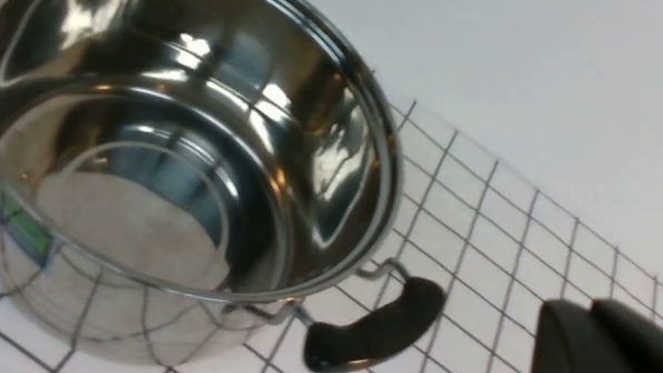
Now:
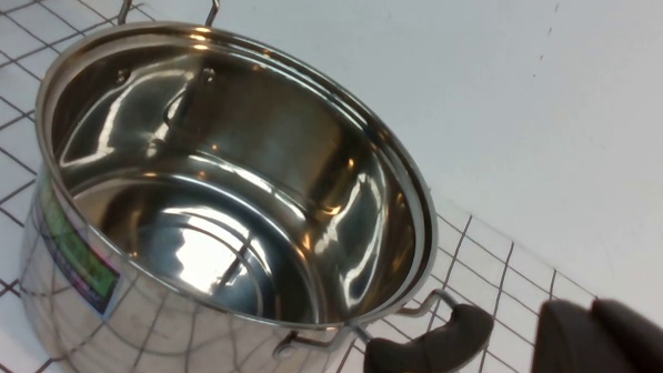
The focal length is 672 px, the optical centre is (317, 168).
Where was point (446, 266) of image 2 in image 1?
[424, 187]
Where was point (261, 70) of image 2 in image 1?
out of view
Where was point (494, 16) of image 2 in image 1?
out of view
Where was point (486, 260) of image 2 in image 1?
[467, 179]
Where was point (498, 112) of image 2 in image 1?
[494, 28]
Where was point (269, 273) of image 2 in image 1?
[237, 200]
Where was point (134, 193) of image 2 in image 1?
[89, 109]
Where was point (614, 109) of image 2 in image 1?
[618, 35]
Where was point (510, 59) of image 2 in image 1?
out of view
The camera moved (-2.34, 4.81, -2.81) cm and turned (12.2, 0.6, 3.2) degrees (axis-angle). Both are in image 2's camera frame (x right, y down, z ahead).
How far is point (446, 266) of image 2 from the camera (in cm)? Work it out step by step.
Match in image 1: (424, 187)
Lens distortion: small
With the camera's turn undone = (424, 187) rotated by (-12.2, -0.6, -3.2) degrees = (425, 327)
Disparity in y = 327 - 266 = 61 px
Pixels from centre = 327 - 168 = 159 px
Depth = (focal length · move down - pixels from centre · move ahead) / disparity = (672 · 4.81 - 159 · (-2.81)) / 61 = (3232.32 - (-446.79)) / 61 = 3679.11 / 61 = 60.3 cm
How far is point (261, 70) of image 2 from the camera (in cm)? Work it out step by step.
Match in image 1: out of view, so can't triangulate
Depth ≈ 45.5 cm
